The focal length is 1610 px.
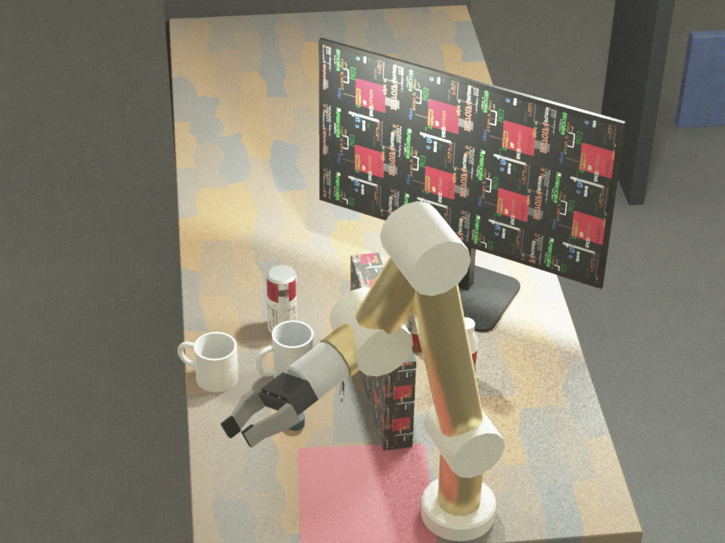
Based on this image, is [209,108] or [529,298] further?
[209,108]

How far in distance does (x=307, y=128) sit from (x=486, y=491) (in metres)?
1.145

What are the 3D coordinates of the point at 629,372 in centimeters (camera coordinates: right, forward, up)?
(67.1, 404.2, -25.6)

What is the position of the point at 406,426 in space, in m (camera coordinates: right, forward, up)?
(0.074, 2.680, -0.259)

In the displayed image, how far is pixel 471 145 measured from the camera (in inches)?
110.75

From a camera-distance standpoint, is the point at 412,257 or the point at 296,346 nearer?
the point at 412,257

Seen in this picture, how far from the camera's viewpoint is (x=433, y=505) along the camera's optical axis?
2563 mm

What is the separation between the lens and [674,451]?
3827 mm

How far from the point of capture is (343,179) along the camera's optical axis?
3.000 meters

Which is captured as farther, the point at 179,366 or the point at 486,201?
the point at 179,366

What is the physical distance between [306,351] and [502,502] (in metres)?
0.435

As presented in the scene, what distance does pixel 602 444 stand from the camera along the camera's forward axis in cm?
272.7

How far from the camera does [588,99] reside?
16.503ft

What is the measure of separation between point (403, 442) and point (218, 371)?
349 millimetres

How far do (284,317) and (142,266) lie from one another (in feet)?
5.014

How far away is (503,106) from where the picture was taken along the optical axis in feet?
8.968

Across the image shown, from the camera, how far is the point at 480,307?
2988 millimetres
